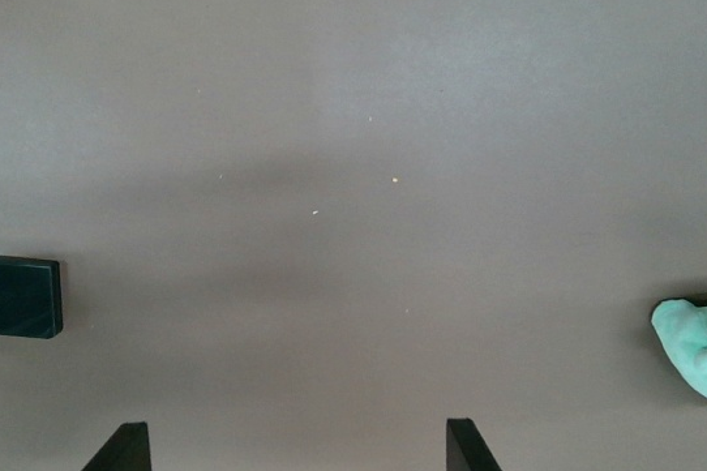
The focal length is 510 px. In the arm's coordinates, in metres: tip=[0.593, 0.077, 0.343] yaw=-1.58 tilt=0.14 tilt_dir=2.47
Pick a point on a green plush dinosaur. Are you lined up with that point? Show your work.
Green plush dinosaur: pixel (703, 338)
Where the gripper would land: (348, 226)
Gap right in the image ~ 0.311 m
Gap up in the image ~ -0.085 m
Image right, in the arm's axes = (cos(yaw), sin(yaw)) = (cos(-1.58), sin(-1.58)) = (-0.009, -1.000)
Image up, in the arm's axes = (-sin(yaw), cos(yaw)) = (1.000, -0.009)
Move = gap right * image right + gap up * image up = 0.311 * (-0.009, -1.000) + (-0.085) * (1.000, -0.009) = (-0.088, -0.310) m
Goal = tip + move = (0.593, 0.077) + (-0.088, -0.310) = (0.505, -0.233) m
Length of the move = sqrt((-0.088)**2 + (-0.310)**2) = 0.322 m
Lined up (within 0.02 m)? 0.322 >= 0.02, so no
